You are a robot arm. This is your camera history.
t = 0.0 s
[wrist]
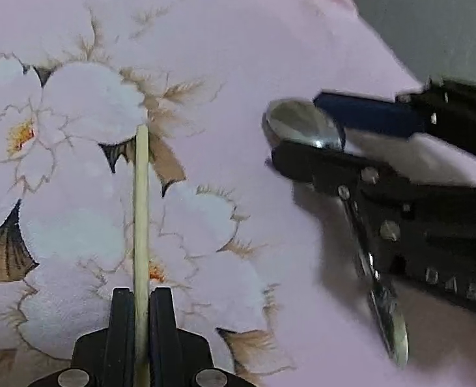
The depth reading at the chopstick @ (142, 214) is 0.144 meters.
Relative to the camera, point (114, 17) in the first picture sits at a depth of 0.201 meters.
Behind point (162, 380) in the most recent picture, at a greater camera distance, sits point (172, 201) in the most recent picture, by 0.074 meters.
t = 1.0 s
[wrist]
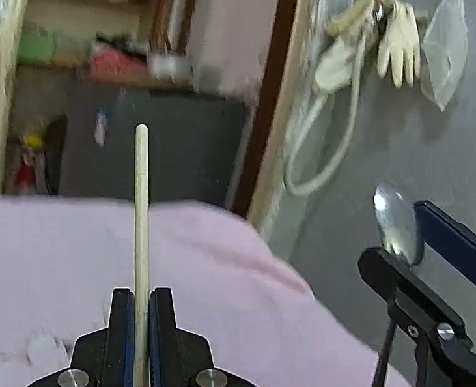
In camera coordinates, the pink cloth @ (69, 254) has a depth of 0.358 meters.
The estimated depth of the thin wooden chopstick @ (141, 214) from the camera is 0.140 meters.
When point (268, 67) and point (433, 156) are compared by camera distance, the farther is point (268, 67).
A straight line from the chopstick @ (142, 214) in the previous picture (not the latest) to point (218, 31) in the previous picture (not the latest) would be 0.137 meters long.
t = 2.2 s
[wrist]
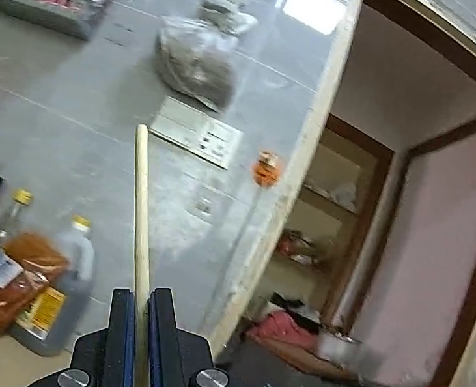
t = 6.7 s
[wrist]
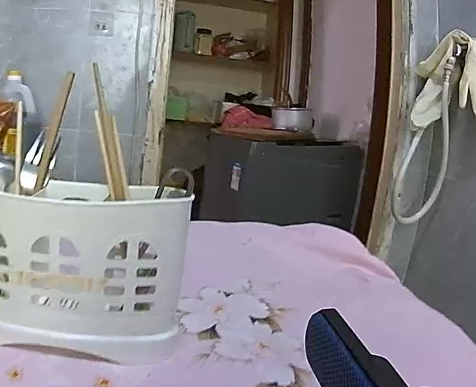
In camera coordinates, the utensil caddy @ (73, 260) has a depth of 0.252 meters.
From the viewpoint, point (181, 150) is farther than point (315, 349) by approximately 2.188 meters.
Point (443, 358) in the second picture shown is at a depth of 0.123 meters.
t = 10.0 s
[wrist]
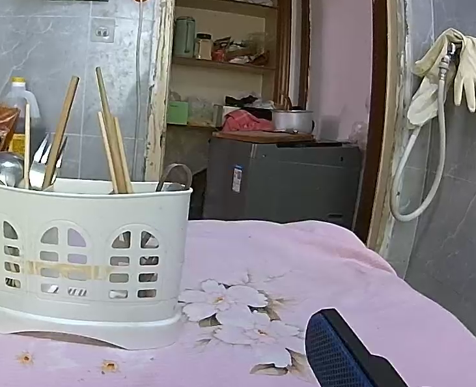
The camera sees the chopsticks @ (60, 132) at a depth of 0.329 meters.
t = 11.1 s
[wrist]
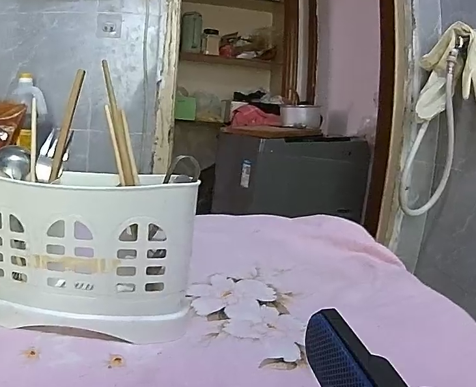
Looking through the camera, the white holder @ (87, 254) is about 0.275 meters away.
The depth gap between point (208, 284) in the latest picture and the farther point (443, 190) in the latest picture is 0.685 meters.
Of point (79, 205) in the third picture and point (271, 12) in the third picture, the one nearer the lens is point (79, 205) in the third picture.
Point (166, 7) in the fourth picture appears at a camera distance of 0.889 meters.
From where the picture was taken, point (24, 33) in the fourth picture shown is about 0.794 meters away.
